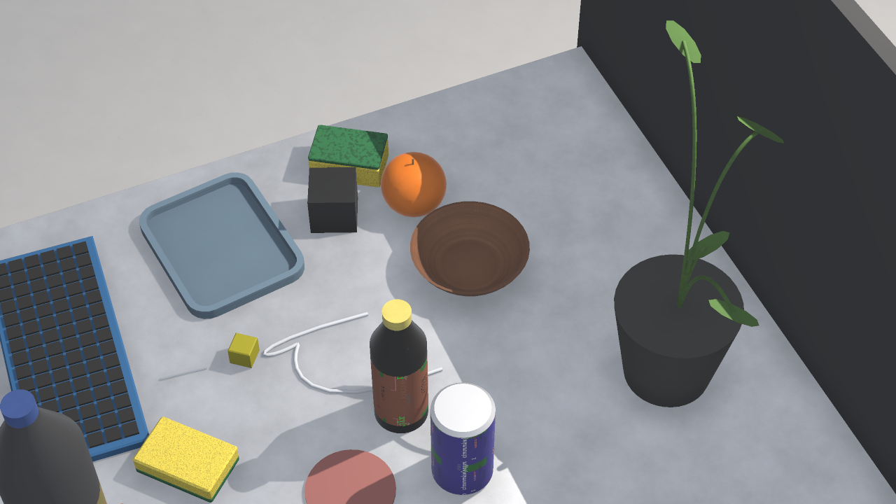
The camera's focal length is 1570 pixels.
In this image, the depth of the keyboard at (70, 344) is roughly 1.76 metres.
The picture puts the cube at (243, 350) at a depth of 1.75 metres.
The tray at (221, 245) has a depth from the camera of 1.87 metres.
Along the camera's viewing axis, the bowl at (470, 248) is 1.87 metres out.
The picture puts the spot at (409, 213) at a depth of 1.87 metres.
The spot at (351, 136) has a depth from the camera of 1.93 metres.
